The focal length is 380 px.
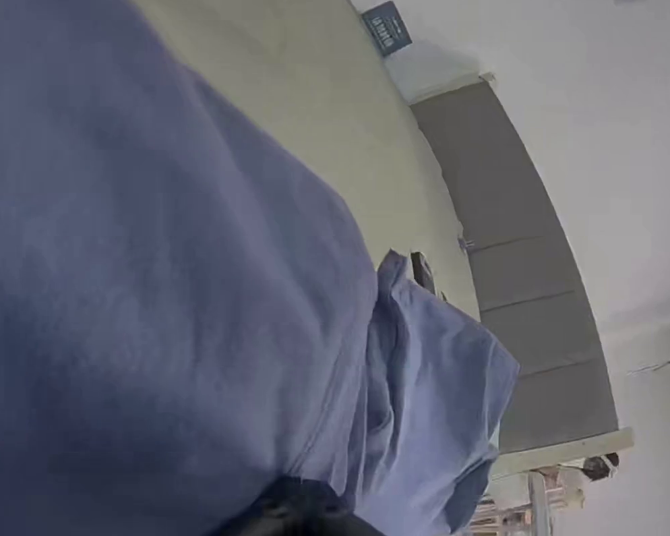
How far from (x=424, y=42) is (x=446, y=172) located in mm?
486

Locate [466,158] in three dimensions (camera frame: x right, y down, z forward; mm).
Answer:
(377, -323, 1050)

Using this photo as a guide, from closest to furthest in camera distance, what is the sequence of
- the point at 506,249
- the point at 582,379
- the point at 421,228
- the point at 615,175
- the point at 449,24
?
1. the point at 421,228
2. the point at 582,379
3. the point at 506,249
4. the point at 449,24
5. the point at 615,175

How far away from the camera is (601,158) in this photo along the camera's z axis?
1.602 meters

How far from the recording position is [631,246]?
93.49 inches

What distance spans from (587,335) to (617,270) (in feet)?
8.812

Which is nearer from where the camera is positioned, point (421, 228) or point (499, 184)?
point (421, 228)

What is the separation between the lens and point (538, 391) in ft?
2.401

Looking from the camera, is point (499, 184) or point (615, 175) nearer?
point (499, 184)

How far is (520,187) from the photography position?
95.3cm

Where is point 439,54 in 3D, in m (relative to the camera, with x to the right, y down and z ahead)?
(0.362, -0.735, 1.169)

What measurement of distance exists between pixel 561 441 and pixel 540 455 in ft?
0.179

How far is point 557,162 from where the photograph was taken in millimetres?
1648

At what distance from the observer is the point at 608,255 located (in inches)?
97.27

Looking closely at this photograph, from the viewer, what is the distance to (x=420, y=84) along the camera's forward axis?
4.187ft

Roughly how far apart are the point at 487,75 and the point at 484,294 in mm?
831

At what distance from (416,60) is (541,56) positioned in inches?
18.93

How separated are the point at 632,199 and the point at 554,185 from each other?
663 millimetres

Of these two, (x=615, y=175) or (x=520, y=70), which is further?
(x=615, y=175)

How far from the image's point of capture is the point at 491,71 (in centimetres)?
122.5

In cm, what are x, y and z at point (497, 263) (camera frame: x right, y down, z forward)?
(39.4, -1.8, 88.5)

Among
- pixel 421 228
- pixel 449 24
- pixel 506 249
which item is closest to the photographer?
pixel 421 228

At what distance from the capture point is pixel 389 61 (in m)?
1.188
